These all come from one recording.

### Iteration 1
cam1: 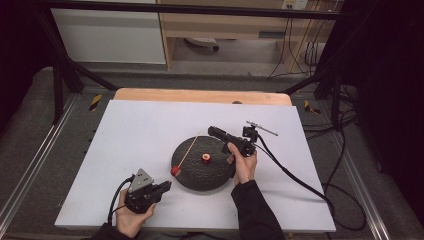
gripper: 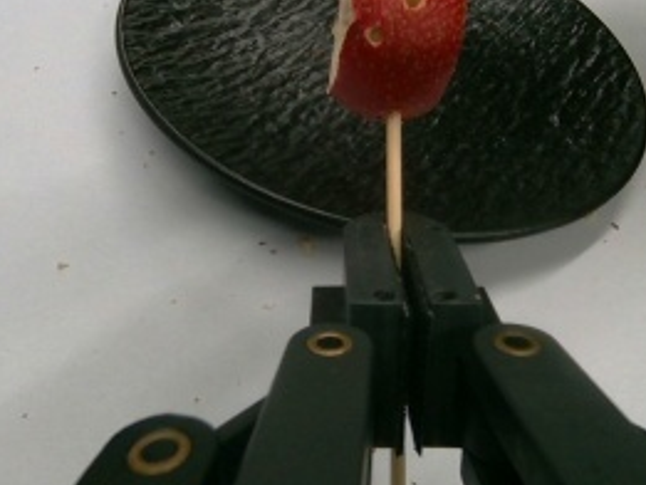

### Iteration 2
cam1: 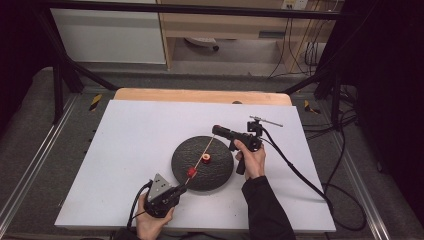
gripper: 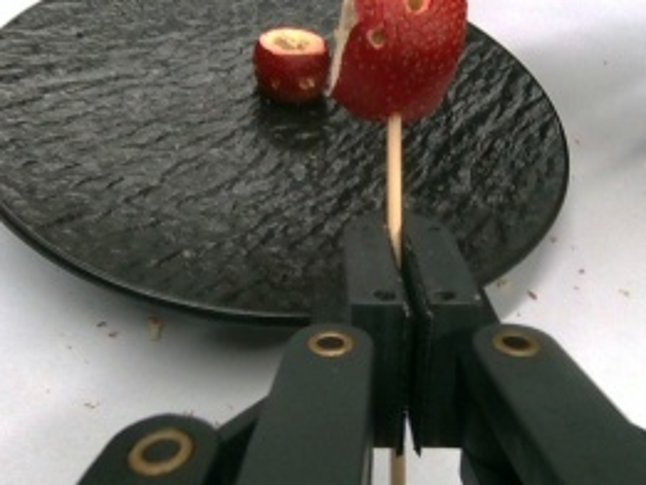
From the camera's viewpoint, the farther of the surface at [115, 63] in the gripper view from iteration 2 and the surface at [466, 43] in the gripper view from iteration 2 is the surface at [466, 43] in the gripper view from iteration 2.
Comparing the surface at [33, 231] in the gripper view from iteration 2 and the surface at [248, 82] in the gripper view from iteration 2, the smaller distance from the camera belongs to the surface at [33, 231] in the gripper view from iteration 2.
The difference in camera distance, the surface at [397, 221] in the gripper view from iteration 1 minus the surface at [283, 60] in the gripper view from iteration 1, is -11 centimeters.
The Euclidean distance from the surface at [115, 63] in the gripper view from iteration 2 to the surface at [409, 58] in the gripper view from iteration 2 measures 15 centimeters.
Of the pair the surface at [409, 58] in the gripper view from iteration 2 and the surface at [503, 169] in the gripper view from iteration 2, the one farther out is the surface at [503, 169] in the gripper view from iteration 2.
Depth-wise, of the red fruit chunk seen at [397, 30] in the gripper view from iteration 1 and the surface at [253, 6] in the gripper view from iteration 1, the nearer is the red fruit chunk seen at [397, 30] in the gripper view from iteration 1.
